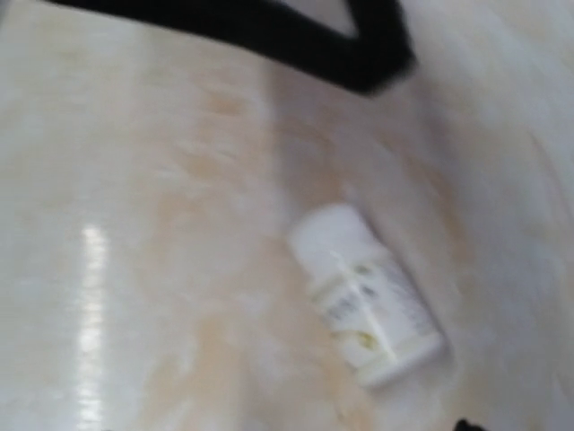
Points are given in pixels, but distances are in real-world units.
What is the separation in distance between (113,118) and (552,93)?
0.784ft

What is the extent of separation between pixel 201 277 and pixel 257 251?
0.082 feet

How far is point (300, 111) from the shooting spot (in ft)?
0.719

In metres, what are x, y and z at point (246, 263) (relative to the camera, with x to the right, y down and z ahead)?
(-0.015, 0.019, 0.183)

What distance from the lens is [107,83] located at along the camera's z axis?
22.3 cm

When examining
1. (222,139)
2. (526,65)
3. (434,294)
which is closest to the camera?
(434,294)

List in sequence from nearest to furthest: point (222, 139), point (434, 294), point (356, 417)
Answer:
1. point (356, 417)
2. point (434, 294)
3. point (222, 139)

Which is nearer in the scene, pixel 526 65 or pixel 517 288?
pixel 517 288

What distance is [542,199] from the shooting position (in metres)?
0.203

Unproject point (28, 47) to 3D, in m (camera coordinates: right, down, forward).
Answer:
(-0.147, -0.098, 0.236)

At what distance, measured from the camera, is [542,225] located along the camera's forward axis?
196mm

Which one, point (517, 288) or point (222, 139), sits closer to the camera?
point (517, 288)

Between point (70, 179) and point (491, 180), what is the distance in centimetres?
19.6

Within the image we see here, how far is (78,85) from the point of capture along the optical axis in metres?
0.223

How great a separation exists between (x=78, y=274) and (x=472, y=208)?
173mm

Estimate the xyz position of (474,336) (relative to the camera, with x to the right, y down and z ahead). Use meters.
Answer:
(0.077, 0.048, 0.173)

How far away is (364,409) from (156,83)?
0.179 metres

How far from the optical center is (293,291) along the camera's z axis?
17.9 cm

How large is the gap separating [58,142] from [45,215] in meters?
0.039

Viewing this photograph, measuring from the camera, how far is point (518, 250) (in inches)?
7.49

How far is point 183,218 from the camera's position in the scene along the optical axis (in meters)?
0.191

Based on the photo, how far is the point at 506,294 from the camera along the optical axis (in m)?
0.181

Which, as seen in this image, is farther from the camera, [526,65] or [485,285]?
[526,65]
